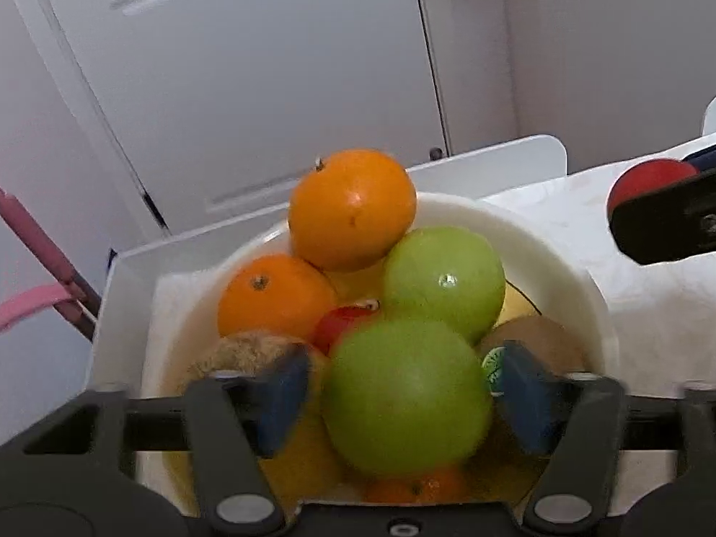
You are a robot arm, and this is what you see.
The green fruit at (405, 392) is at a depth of fourteen centimetres.
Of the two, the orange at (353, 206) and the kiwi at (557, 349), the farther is the orange.
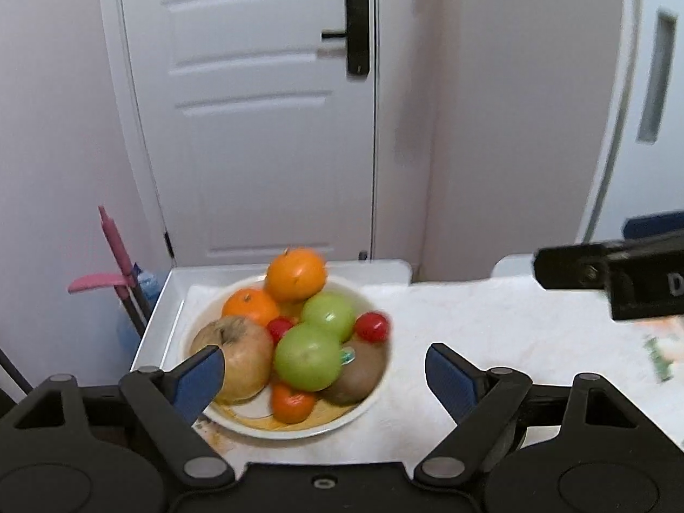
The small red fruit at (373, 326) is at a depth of thirty-five centimetres.
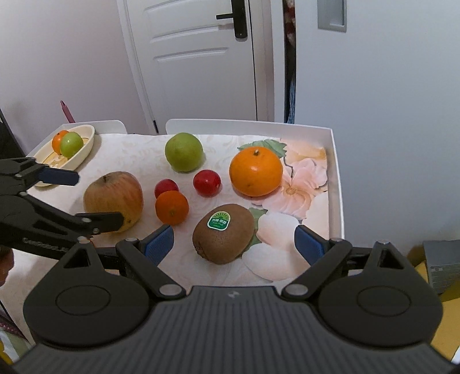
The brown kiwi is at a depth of seventeen centimetres.
